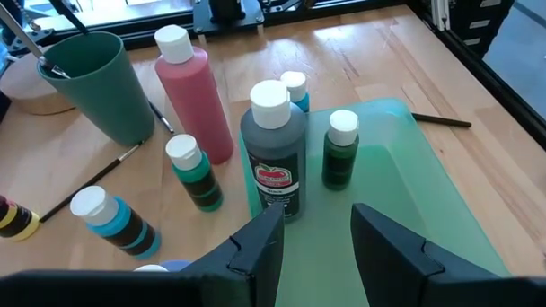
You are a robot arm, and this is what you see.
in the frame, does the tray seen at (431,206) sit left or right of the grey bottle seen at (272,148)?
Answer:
right
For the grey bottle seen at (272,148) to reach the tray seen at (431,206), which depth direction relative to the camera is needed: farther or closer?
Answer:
farther
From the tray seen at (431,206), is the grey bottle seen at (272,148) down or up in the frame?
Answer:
up
